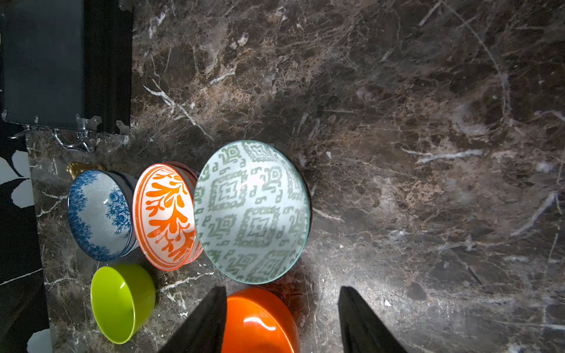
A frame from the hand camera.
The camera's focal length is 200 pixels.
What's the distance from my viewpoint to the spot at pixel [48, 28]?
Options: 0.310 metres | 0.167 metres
0.310 metres
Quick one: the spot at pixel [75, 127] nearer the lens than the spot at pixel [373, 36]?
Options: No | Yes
No
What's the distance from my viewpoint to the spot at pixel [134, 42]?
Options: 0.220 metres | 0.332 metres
0.332 metres
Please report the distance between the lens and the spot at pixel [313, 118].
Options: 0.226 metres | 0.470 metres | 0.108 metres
0.226 metres
